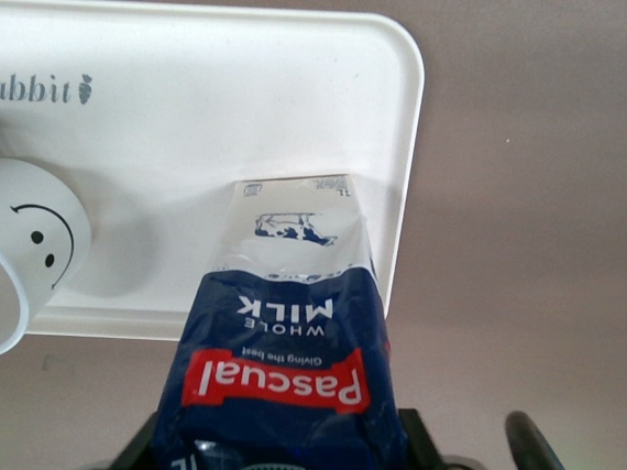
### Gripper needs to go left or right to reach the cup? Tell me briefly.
Left, that's it.

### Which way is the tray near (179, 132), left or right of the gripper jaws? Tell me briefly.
I'd say left.

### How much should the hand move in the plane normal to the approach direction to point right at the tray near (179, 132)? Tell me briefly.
Go 6.9 centimetres left and 12.8 centimetres up.

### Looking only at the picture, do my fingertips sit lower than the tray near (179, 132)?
Yes.

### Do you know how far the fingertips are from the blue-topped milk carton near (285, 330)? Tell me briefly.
5.2 centimetres from the fingertips.

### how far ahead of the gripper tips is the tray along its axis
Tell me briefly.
Approx. 10.7 centimetres.

